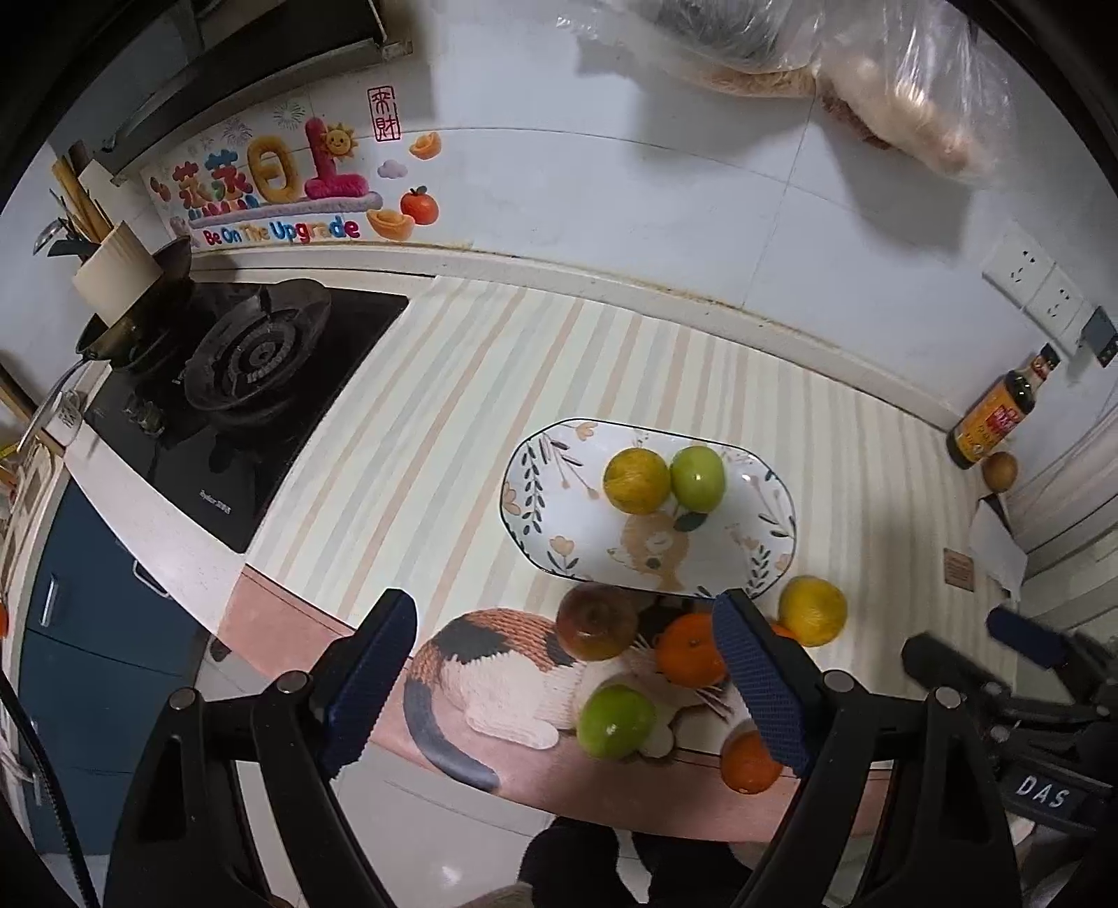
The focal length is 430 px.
The estimated depth of the yellow-green fruit @ (697, 468) from the camera is 359 mm.
Relative to the camera, the black stove sits at a depth of 418 mm.
Between the brown fruit @ (595, 622) and the floral plate, the object deeper in the scene is the floral plate.
A gripper closing on the yellow lemon @ (634, 480) needs an opening of about 57 mm.
